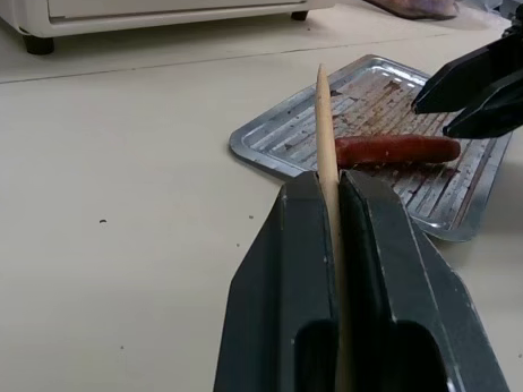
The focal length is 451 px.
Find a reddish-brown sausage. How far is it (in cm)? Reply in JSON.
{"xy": [394, 150], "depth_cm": 25.6}
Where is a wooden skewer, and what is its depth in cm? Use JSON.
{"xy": [323, 128], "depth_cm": 12.2}
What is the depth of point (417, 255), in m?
0.068
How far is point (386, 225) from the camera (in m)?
0.072
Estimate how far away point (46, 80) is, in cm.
28.4
